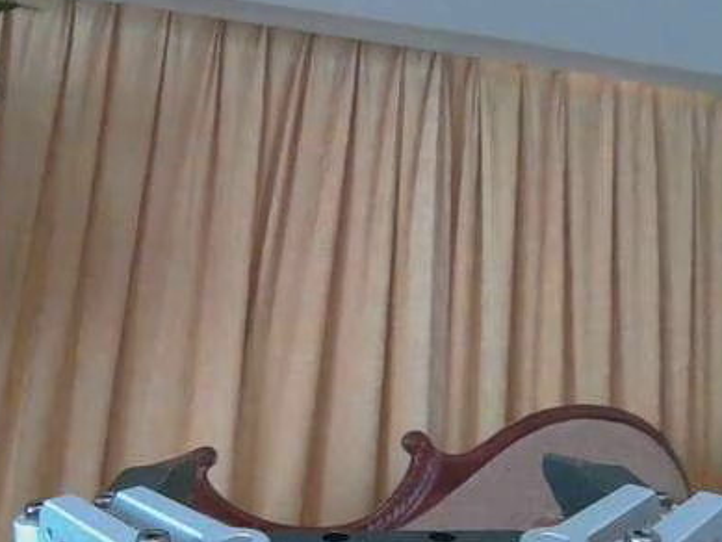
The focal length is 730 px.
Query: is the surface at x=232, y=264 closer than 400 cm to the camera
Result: Yes.
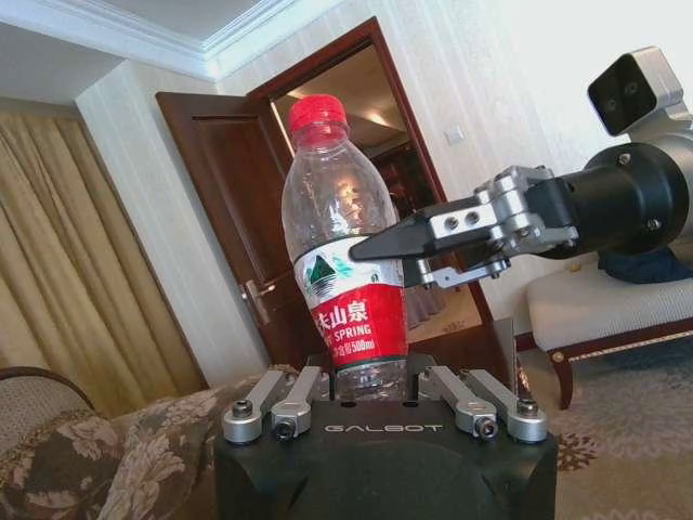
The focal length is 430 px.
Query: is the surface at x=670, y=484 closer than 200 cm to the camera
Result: Yes.
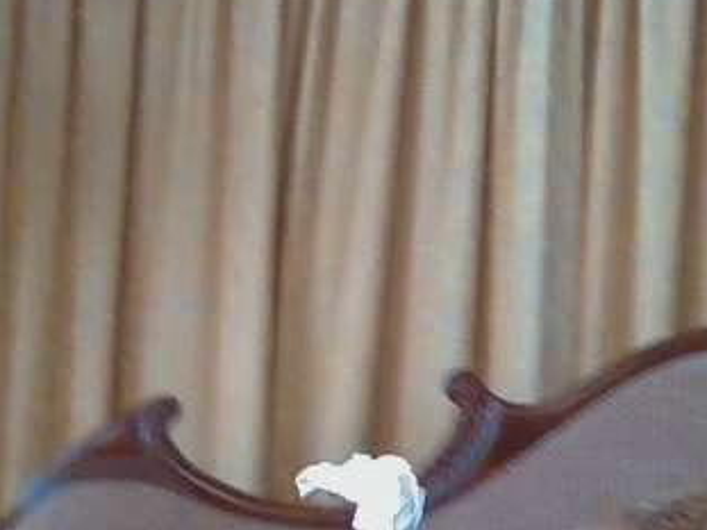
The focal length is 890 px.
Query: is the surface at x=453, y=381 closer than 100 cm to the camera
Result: No.
